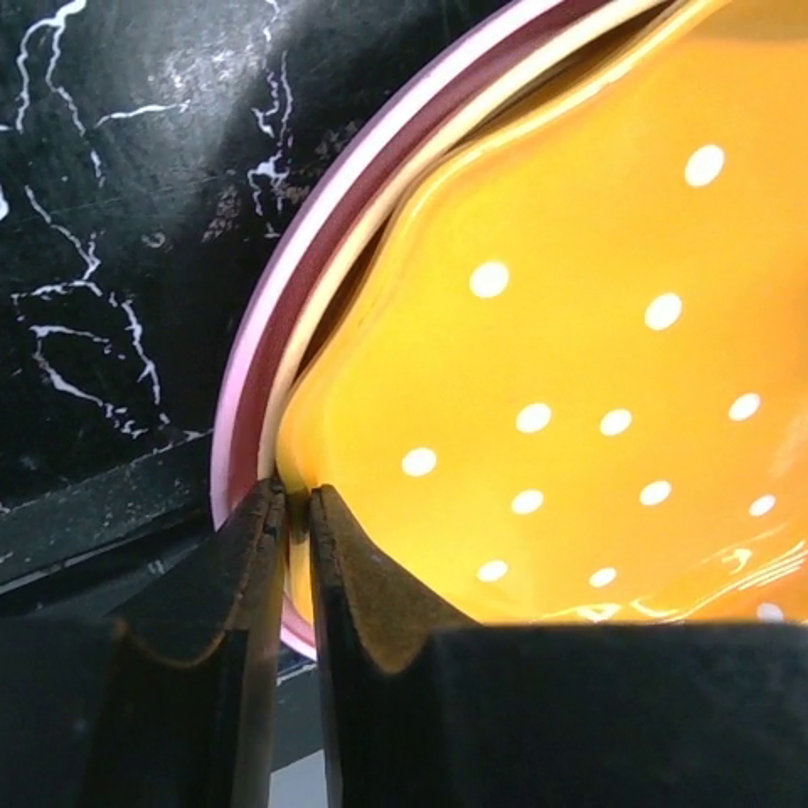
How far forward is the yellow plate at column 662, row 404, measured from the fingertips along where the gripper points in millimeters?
27 mm
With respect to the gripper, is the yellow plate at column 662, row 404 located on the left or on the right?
right
